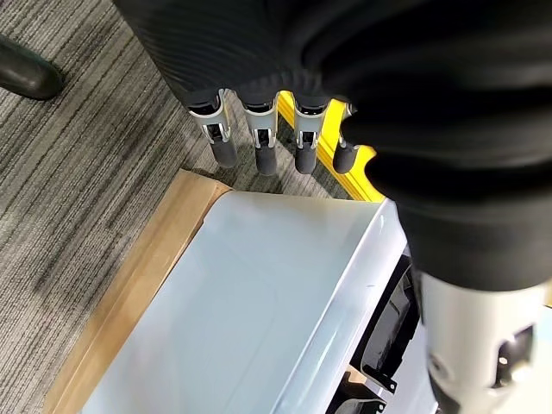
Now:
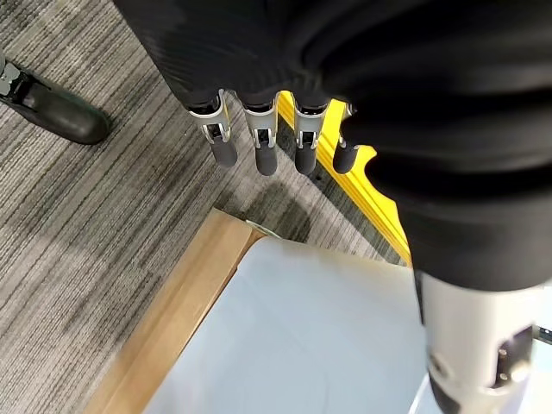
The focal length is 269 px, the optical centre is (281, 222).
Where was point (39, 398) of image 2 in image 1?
[15, 356]
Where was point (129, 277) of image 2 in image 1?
[98, 237]
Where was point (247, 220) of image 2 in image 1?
[217, 180]
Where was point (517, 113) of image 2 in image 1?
on the gripper
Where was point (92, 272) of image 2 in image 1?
[58, 232]
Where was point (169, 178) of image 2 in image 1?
[131, 137]
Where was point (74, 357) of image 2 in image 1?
[48, 316]
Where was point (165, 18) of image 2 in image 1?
on the gripper
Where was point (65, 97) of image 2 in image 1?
[11, 47]
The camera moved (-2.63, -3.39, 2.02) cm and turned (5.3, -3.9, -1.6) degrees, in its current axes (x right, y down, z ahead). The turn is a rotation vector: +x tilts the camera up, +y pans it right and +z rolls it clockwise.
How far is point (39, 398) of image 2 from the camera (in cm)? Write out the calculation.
Match in image 1: (15, 356)
Lens distortion: small
With the camera's turn undone = (15, 356) rotated by (-5.3, 3.9, 1.6) degrees = (34, 371)
Disparity in y = 371 - 398 = -27 px
Pixels from centre = 371 - 222 = 149 px
Depth = (focal length × move down - pixels from centre × move ahead) / disparity = (269 × (-3.39) - 149 × 2.02) / (-27) = (-911.91 - 300.98) / (-27) = -1212.89 / (-27) = 44.9 cm
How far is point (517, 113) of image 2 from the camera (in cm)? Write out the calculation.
Match in image 1: it moves with the camera, so can't triangulate
Depth by eye ≈ 4.3 cm
